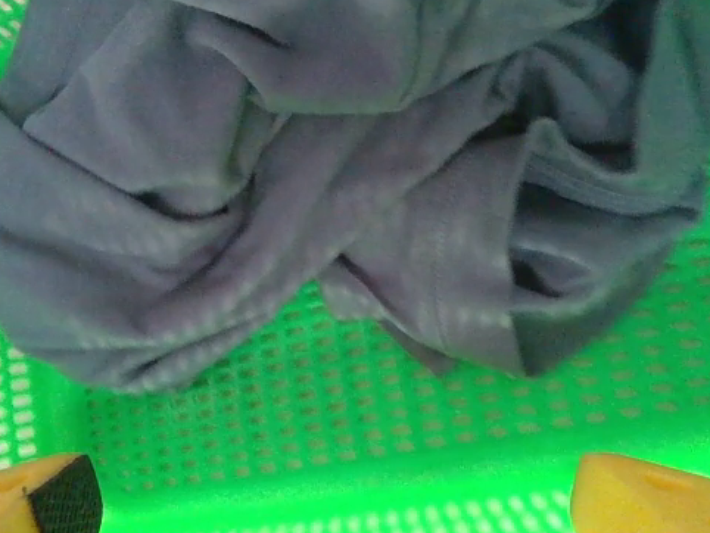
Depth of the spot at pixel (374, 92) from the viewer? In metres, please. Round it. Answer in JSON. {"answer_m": 0.17}
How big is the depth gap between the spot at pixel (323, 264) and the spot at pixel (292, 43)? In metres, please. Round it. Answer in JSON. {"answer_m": 0.04}
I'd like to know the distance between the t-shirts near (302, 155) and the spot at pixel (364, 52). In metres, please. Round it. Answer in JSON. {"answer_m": 0.04}
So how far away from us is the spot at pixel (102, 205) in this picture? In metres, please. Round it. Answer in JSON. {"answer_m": 0.19}
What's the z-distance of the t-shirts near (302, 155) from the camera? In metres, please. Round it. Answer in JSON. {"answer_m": 0.19}
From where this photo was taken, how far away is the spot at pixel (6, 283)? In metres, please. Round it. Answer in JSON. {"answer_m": 0.21}
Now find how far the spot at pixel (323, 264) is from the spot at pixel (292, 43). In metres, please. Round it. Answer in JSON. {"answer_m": 0.08}
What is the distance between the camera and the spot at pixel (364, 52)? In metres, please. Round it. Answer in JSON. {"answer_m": 0.16}
